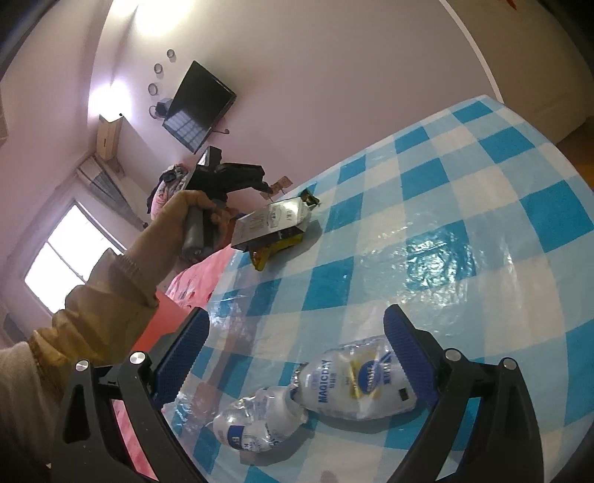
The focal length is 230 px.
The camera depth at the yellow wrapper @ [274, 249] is 35.5 centimetres.
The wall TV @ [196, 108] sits 130.0 centimetres from the camera.
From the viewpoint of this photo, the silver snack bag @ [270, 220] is 33.6 centimetres away.
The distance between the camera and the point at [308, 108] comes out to 121.6 centimetres.
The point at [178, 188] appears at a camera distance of 180.4 centimetres.
